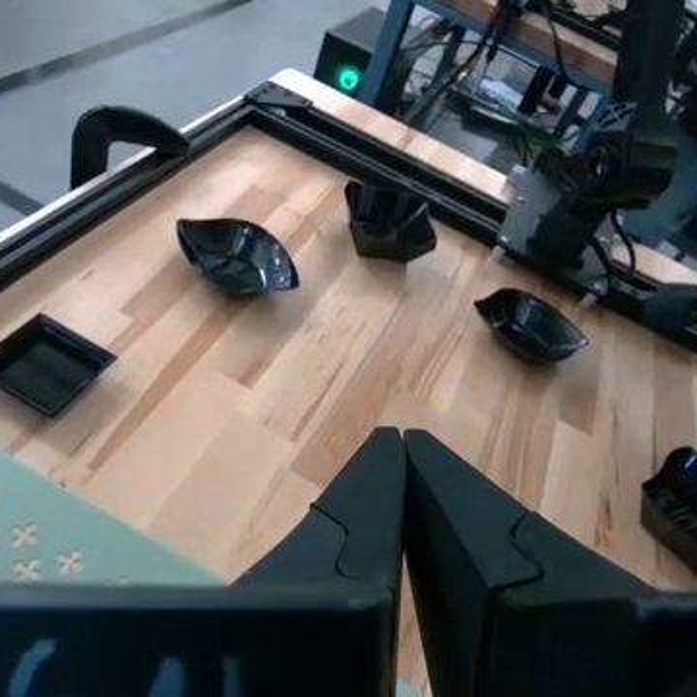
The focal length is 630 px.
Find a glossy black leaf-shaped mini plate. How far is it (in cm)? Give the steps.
Pixel: (239, 254)
Opposite edges: (186, 257), (289, 257)
Apparent size = 289 - 186 = 103 px
Real size: about 8.2 cm
Distance = focal length * real size / apparent size = 630 * 8.2 / 103 = 50.2 cm
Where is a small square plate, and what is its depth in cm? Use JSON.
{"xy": [45, 364], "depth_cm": 39.7}
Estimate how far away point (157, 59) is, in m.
2.595
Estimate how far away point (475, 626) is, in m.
0.066
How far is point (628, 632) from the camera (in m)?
0.039
